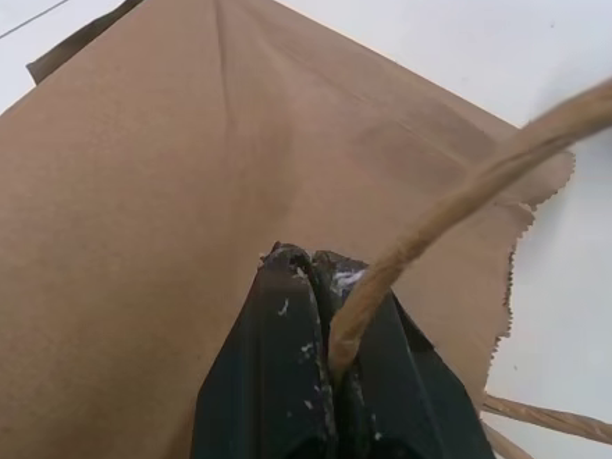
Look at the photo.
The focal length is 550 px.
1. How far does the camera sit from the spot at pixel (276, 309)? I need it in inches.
2.8 in
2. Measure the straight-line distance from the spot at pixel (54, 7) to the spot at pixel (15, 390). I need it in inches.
11.0 in
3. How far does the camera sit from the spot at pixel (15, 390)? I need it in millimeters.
85 mm
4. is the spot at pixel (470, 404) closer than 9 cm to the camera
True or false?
True
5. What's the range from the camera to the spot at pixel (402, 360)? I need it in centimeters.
6.5 cm
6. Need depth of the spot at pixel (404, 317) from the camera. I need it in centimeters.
7.4 cm
